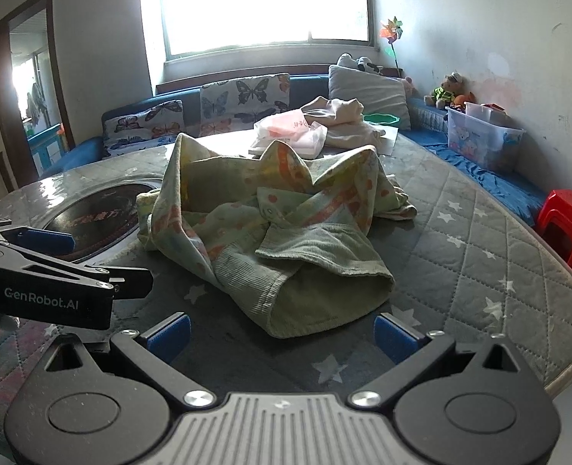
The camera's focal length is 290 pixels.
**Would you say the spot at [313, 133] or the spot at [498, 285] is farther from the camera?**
It would be the spot at [313, 133].

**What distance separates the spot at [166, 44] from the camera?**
About 7.1 ft.

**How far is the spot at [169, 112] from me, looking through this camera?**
Looks like 5.6 ft.

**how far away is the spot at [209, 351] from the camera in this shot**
Depth: 0.6 ft.

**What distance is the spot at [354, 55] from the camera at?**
It's 7.9 ft away.

